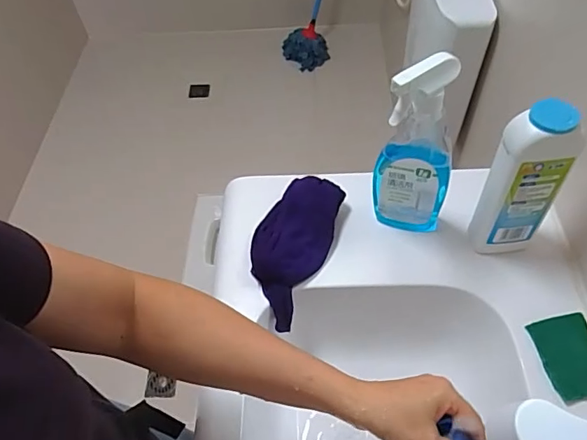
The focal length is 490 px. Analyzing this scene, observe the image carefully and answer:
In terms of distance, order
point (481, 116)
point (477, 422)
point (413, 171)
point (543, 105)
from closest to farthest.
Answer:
point (477, 422) → point (543, 105) → point (413, 171) → point (481, 116)

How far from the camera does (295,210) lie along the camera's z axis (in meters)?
0.689

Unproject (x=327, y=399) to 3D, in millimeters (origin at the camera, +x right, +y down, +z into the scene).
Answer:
(29, 154, 409)

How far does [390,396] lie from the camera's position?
1.345 feet

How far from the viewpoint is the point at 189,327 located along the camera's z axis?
420 millimetres

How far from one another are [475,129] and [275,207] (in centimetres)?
58.3

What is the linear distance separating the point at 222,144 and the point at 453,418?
7.092ft

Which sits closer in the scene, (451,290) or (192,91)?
(451,290)

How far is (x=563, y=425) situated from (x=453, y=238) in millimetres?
383

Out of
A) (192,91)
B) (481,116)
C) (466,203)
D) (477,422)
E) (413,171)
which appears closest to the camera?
(477,422)

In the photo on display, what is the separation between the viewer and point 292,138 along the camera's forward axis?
2413 millimetres

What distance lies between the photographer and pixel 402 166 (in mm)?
609

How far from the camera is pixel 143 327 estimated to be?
0.419 m

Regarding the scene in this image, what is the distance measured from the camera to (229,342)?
1.384 feet

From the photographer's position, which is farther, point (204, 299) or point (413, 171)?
point (413, 171)

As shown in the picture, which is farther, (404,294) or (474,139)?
(474,139)

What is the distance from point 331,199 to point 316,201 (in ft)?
0.068

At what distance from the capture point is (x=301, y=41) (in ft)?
7.518

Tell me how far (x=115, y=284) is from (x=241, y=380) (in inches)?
5.40

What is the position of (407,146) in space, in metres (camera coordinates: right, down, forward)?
(0.142, -0.091, 0.614)

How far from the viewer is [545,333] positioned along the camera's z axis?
58.2 cm

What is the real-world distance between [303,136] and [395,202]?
1779 millimetres

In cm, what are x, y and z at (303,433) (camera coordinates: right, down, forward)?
(1.4, 29.3, 65.3)
